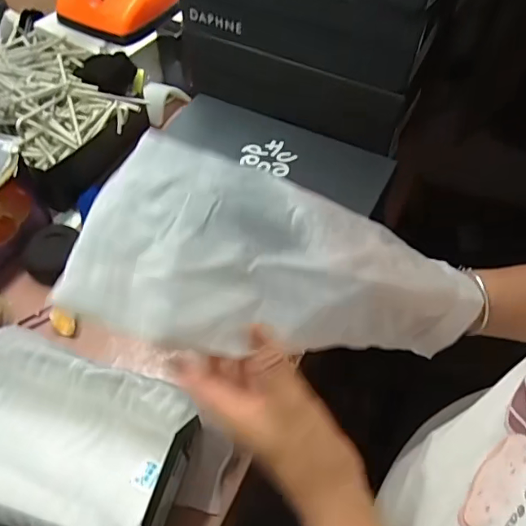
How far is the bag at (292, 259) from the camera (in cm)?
39.3
